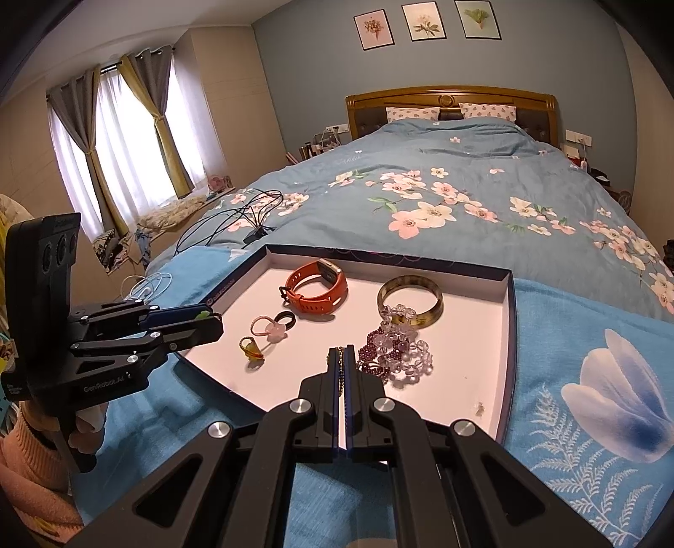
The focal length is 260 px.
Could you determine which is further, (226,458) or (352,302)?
(352,302)

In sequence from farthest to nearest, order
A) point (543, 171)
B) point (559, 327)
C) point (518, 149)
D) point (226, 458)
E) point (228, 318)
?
point (518, 149)
point (543, 171)
point (228, 318)
point (559, 327)
point (226, 458)

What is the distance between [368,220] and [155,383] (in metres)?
0.45

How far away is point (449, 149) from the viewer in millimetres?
1042

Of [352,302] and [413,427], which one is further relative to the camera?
[352,302]

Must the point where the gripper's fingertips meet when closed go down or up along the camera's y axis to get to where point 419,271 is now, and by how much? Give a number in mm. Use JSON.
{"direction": "up", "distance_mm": 57}

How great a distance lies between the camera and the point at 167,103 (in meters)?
1.58

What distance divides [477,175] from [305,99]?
7.259 feet

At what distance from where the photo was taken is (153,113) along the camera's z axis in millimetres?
1491

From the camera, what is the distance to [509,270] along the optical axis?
0.20 meters

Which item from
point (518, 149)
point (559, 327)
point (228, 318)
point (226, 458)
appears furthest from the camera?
point (518, 149)

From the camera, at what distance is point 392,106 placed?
1.69 metres

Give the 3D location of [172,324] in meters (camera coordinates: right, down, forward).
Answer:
(-0.108, 0.021, 0.143)

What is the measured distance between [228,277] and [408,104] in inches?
82.83

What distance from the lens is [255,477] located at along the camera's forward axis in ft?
0.16

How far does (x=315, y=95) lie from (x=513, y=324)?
2729 millimetres

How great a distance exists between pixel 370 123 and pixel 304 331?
7.315 ft

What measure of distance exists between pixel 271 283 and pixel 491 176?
0.85m

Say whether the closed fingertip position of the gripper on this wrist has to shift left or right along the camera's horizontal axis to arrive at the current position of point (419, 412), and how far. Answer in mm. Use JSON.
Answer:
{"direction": "right", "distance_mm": 54}

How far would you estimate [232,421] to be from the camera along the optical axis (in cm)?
17.5

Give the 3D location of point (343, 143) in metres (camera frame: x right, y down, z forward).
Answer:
(0.046, -1.438, 2.226)

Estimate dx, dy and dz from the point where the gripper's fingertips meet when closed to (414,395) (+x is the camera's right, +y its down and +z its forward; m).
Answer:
(0.052, 0.036, 0.037)

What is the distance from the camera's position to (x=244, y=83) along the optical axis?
74.39 inches

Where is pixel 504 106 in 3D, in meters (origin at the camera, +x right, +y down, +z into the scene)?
(1.164, -1.297, 1.176)

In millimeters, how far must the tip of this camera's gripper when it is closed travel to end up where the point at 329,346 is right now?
90

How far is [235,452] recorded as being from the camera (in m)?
0.06

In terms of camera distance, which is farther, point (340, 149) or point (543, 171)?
point (340, 149)
